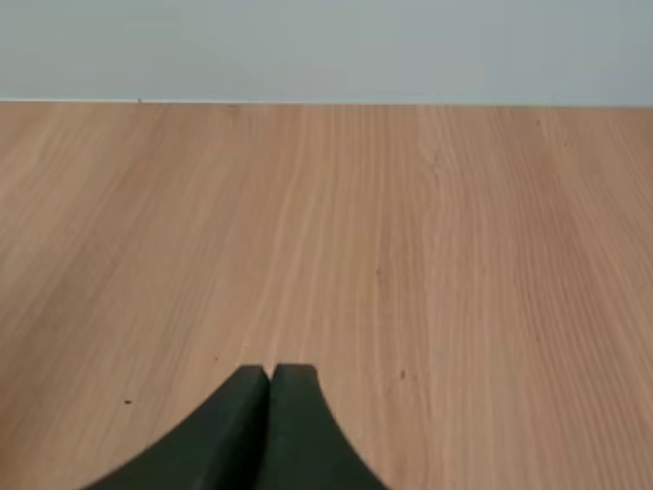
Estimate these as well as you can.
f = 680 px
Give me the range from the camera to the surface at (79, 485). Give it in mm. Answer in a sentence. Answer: From where the picture was taken, the surface at (79, 485) is about 250 mm away.
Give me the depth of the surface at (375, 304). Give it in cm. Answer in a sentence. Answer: Relative to the camera, the surface at (375, 304) sits at a depth of 32 cm.
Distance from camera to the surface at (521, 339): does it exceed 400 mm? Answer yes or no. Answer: No.
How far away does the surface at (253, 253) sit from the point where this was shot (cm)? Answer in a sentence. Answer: From where the picture was taken, the surface at (253, 253) is about 35 cm away.
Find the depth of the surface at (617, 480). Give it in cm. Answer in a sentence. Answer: The surface at (617, 480) lies at roughly 24 cm from the camera.
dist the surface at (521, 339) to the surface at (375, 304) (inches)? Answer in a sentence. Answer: The straight-line distance between the surface at (521, 339) and the surface at (375, 304) is 3 in.
